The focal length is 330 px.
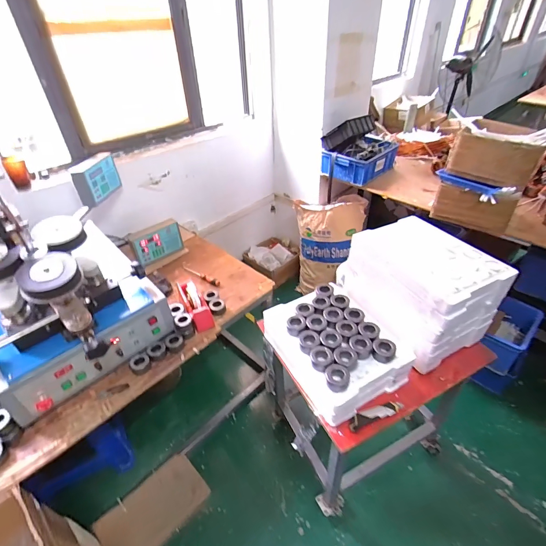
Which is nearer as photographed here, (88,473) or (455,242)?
(455,242)

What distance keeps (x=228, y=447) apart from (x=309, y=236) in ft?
3.864

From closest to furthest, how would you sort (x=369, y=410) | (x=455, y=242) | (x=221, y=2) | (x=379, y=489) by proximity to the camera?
1. (x=369, y=410)
2. (x=455, y=242)
3. (x=379, y=489)
4. (x=221, y=2)

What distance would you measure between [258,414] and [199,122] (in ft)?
5.075

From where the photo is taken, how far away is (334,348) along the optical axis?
2.981ft

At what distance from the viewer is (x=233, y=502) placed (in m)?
1.315

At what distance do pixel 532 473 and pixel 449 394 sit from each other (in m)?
0.418

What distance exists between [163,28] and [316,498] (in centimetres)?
207.4

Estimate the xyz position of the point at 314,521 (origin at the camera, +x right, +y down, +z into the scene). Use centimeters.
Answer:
(16.2, 95.7, 125.9)

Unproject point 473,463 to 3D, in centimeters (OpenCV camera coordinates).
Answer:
(84.8, 80.4, 138.4)

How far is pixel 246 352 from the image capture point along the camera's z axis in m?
1.872

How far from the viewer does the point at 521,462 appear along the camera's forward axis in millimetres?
1382

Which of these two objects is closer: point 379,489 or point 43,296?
point 43,296

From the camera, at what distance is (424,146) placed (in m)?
2.000

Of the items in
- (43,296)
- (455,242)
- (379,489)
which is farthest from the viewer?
(379,489)

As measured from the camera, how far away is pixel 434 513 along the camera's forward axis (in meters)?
1.249

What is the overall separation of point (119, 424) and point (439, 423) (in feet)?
4.741

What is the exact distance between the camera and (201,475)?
1.374 m

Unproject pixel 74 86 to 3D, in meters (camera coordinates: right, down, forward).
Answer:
(-0.823, -0.773, 1.354)

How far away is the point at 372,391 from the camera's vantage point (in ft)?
3.055

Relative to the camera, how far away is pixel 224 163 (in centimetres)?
192.5

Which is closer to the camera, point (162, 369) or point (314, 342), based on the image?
point (314, 342)

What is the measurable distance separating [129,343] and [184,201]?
0.981 m
